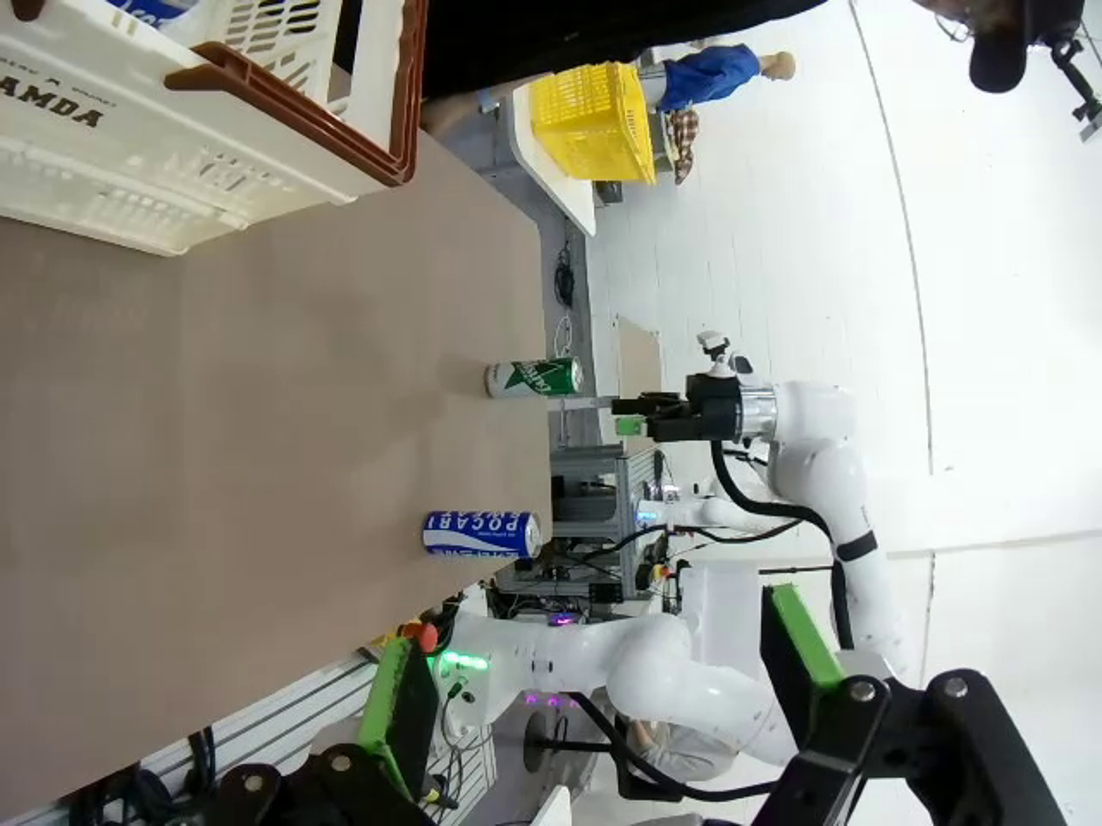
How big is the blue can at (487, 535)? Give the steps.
Real span ≈ 13.7 cm
Edges: (422, 535), (539, 535)
Apparent span = 539 - 422 = 117 px
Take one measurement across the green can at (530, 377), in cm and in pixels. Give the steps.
Real span ≈ 14.3 cm
Edges: (482, 379), (580, 376)
Apparent span = √((580 - 482)² + (379 - 376)²) = 98 px
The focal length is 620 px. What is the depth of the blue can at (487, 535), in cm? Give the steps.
Distance from the camera = focal length · real span / apparent span = 620 · 13.7 / 117 = 72.6 cm
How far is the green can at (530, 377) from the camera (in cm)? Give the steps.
Distance from the camera = focal length · real span / apparent span = 620 · 14.3 / 98 = 90.5 cm
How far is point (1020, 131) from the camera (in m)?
3.38
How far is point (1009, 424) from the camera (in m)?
3.54
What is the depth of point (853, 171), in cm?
399.1
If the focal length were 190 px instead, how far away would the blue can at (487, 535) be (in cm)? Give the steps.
Distance from the camera = focal length · real span / apparent span = 190 · 13.7 / 117 = 22.2 cm
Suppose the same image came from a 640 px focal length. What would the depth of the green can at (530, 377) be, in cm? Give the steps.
Distance from the camera = focal length · real span / apparent span = 640 · 14.3 / 98 = 93.4 cm
